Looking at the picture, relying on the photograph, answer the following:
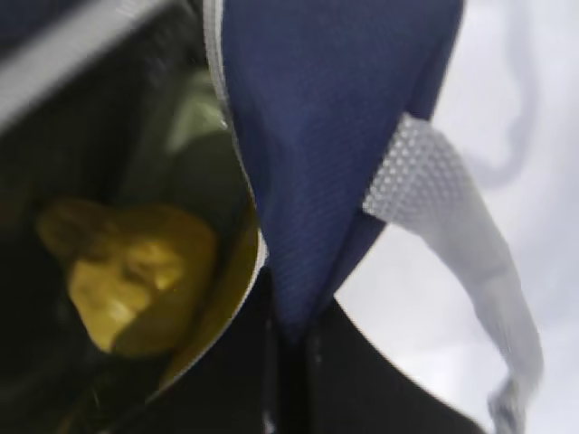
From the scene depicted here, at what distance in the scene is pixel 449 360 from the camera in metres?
0.31

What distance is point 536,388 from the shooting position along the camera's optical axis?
300 mm

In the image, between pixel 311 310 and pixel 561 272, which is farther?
pixel 561 272

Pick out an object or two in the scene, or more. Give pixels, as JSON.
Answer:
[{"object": "pear", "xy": [136, 270]}]

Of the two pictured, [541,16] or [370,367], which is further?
[541,16]

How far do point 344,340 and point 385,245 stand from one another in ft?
0.82

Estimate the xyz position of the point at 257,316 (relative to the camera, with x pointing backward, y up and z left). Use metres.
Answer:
(-0.089, -0.023, 0.007)

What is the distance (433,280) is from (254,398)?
0.905 ft

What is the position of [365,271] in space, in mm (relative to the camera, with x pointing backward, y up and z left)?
(-327, -53, -54)

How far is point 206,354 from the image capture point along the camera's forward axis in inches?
3.02

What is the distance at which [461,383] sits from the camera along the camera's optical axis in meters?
0.31

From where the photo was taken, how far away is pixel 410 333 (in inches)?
12.51

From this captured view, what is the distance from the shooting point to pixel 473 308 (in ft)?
1.02

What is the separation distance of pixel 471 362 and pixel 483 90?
0.19 meters

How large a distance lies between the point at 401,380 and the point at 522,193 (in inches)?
10.90

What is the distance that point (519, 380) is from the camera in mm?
301

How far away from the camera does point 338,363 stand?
0.07m
